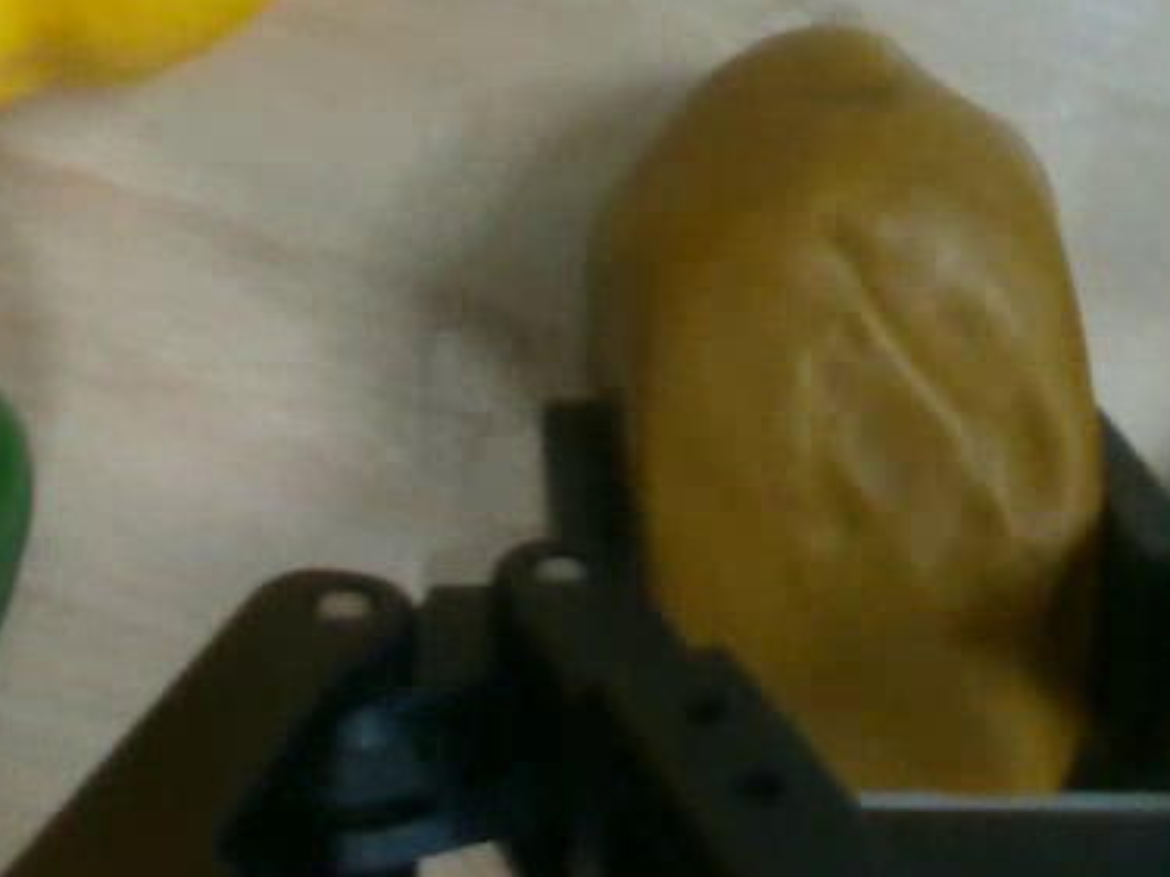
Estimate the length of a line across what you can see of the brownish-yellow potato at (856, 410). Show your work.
Real size ≈ 3.8 cm
Edge pixels: (628, 410), (1093, 410)
Apparent size = 1093 − 628 = 465 px
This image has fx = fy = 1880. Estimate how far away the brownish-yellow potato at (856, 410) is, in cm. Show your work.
Depth = focal length × real size / apparent size = 1880 × 3.8 / 465 = 15.4 cm
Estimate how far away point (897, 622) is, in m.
0.152
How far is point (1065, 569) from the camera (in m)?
0.153
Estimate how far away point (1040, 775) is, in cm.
15.3
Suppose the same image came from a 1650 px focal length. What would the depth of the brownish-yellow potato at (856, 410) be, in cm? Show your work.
Depth = focal length × real size / apparent size = 1650 × 3.8 / 465 = 13.5 cm
